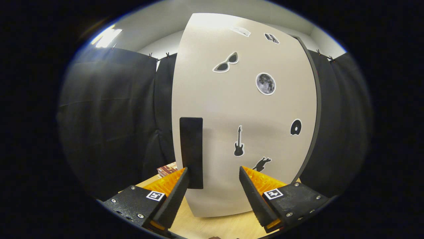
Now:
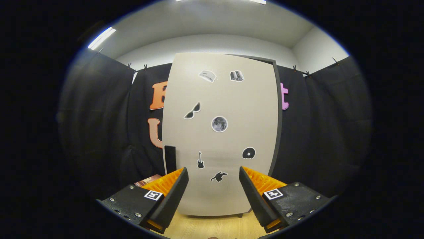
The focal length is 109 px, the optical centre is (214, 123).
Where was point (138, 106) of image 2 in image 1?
[164, 91]
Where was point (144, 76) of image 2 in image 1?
[168, 63]
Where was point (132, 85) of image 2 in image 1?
[157, 72]
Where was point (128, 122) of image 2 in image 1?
[154, 108]
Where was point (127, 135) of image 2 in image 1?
[153, 122]
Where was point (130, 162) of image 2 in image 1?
[155, 150]
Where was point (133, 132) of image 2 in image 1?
[160, 118]
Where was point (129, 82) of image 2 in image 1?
[153, 70]
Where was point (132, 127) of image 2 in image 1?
[158, 113]
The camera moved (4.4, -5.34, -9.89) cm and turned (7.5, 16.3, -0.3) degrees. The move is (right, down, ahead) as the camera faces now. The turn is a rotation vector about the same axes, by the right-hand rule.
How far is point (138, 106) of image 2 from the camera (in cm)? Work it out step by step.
In image 1: (164, 91)
Lens distortion: too large to triangulate
Depth by eye ≈ 91.1 cm
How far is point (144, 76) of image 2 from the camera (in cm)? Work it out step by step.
In image 1: (168, 63)
Lens distortion: too large to triangulate
Depth by eye ≈ 92.7 cm
